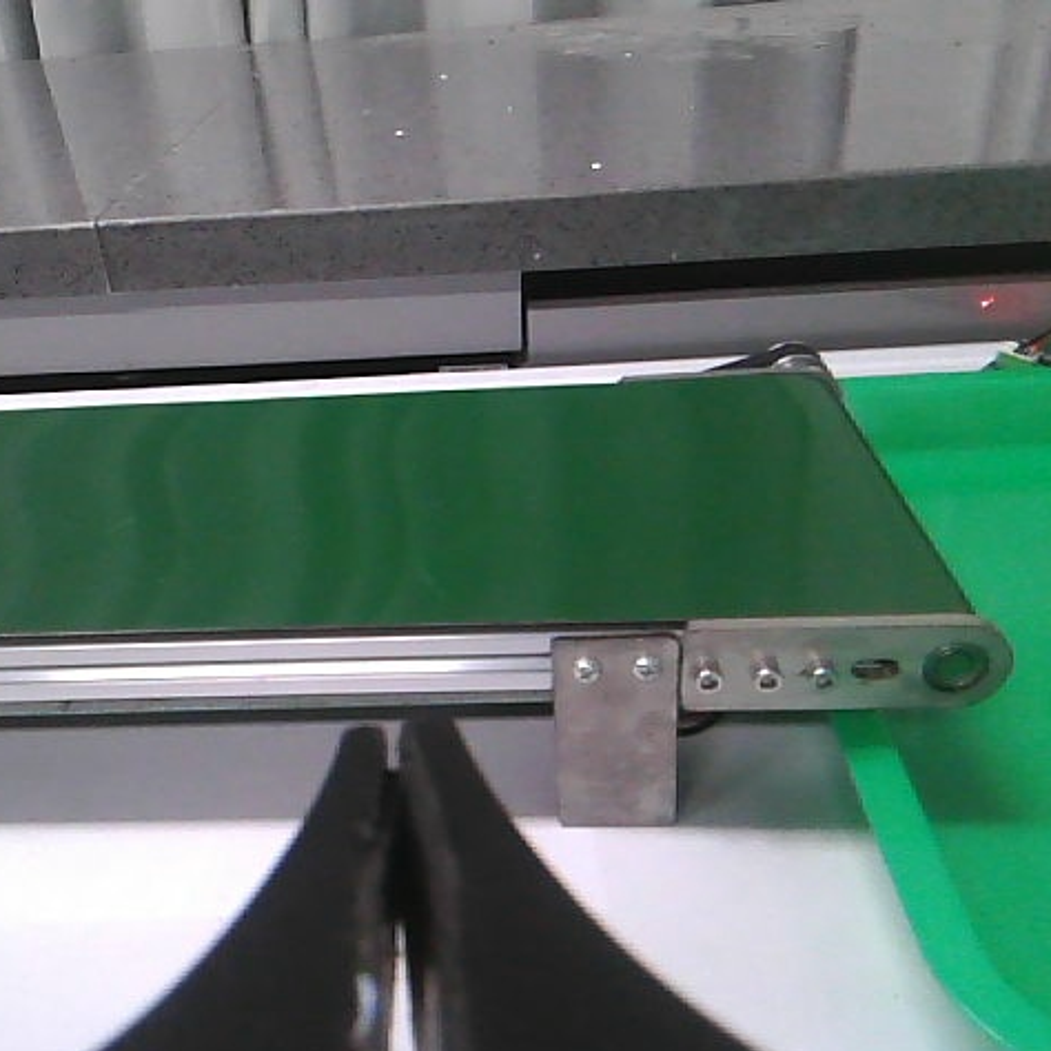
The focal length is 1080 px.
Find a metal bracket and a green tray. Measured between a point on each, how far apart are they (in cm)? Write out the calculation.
Metal bracket: at (613, 681), depth ≈ 29.7 cm
Green tray: at (983, 797), depth ≈ 31.5 cm
Offset across the image ≈ 11.5 cm
Depth offset = 31.5 - 29.7 = 1.8 cm
Distance = sqrt(offset across the image^2 + depth offset^2) = sqrt(11.5^2 + 1.8^2) = 11.6 cm
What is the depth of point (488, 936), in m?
0.074
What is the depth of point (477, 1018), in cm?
6.5
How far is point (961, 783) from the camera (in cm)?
32.0
